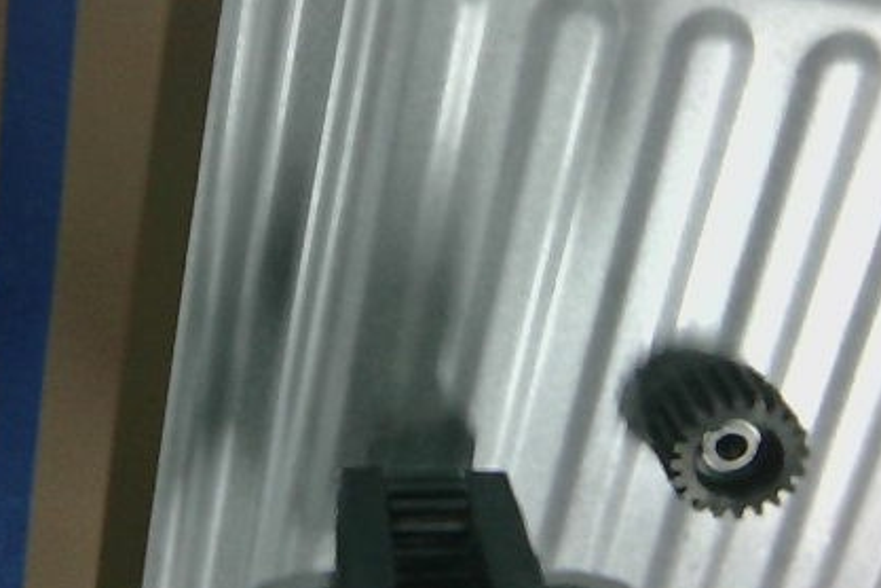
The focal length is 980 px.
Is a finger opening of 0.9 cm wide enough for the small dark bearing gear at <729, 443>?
No
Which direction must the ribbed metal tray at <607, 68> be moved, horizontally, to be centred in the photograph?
Left
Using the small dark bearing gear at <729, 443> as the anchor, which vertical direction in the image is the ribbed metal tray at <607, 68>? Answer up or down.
Up
